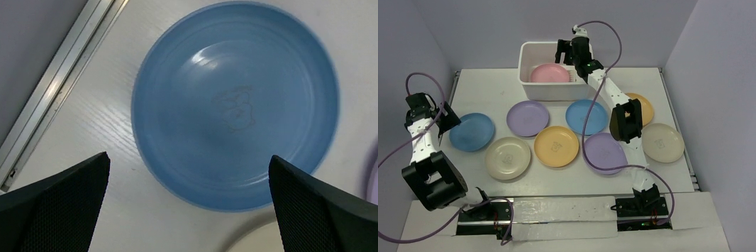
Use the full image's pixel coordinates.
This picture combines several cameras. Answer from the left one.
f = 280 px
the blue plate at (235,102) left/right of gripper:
right
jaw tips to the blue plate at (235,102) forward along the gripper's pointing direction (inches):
4
